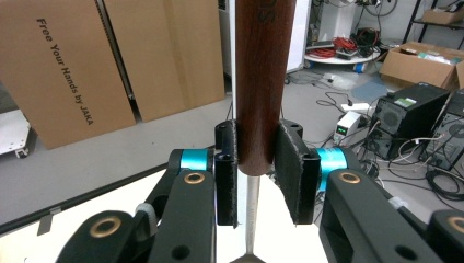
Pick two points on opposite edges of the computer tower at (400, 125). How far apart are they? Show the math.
Real size ≈ 50.8 cm
Opposite edges: (386, 158), (420, 82)
Size in pixels = √((420 − 386)² + (158 − 82)²) = 83 px
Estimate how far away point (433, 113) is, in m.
1.339
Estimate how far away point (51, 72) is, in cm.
146.3
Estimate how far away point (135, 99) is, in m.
1.818
